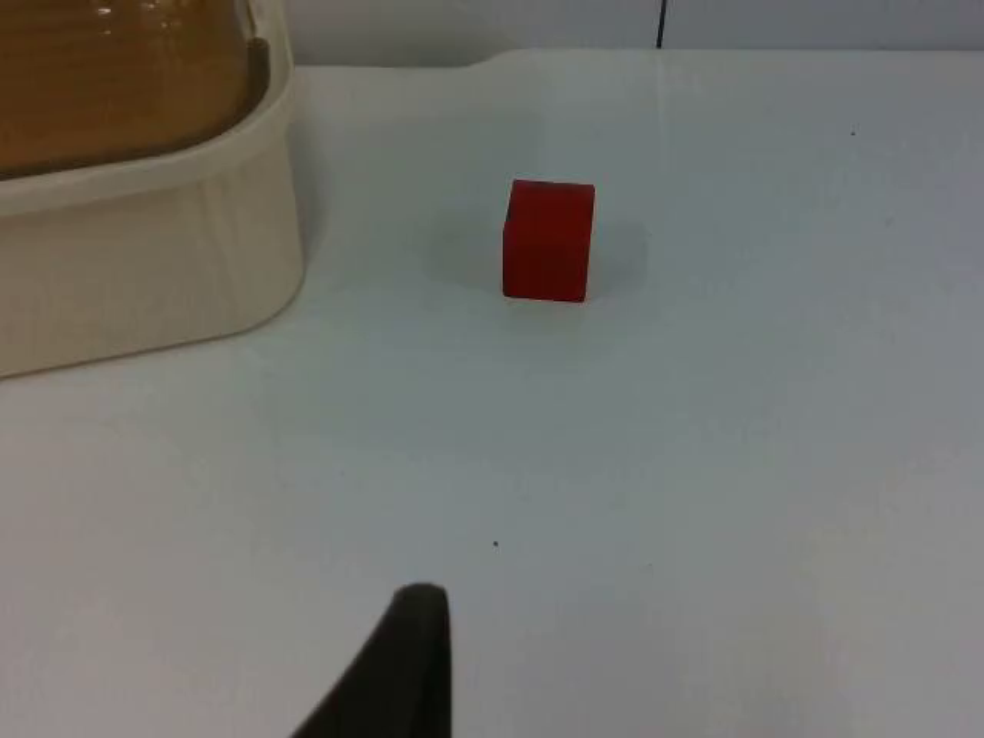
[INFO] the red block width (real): 4.7 centimetres
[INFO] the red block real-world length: 6.6 centimetres
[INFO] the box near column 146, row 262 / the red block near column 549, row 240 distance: 20.8 centimetres
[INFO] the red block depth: 51.2 centimetres
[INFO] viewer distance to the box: 47.0 centimetres
